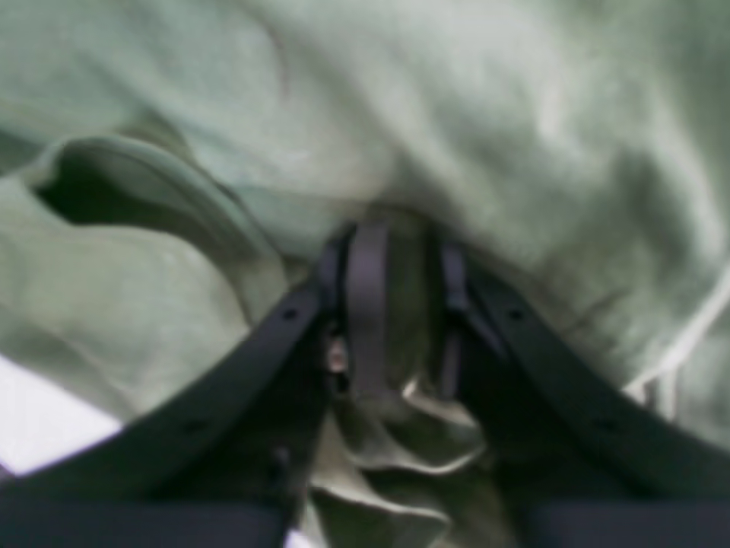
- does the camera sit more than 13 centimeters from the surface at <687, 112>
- No.
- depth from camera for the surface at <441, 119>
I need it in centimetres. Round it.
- Roughly 10 centimeters.
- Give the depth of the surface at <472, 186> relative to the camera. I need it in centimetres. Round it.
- Roughly 10 centimeters.
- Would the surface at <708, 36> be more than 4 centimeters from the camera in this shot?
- Yes.
